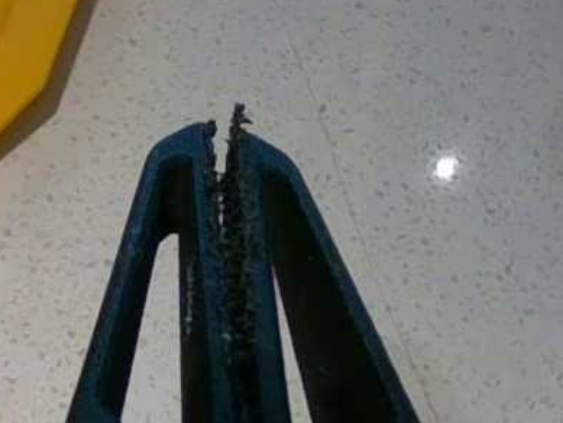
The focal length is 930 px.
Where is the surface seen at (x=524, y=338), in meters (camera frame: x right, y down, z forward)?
(0.088, 0.048, 0.365)

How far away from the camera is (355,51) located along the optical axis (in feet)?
1.383

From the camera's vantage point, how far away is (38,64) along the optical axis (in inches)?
14.23

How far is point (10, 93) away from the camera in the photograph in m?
0.354

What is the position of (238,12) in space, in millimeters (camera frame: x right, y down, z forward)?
(-21, -90, 421)

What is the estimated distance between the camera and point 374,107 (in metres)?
0.407

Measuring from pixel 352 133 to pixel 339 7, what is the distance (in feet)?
0.230

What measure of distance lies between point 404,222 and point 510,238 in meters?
0.042

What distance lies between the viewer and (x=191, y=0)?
420mm

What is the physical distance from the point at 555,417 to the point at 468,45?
0.169m

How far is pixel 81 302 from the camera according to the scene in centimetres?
33.8

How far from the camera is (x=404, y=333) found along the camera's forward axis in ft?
1.166

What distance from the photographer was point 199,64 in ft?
1.318

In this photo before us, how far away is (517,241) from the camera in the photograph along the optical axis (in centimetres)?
38.4

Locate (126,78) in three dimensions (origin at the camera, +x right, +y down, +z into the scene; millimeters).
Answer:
(-68, -57, 392)
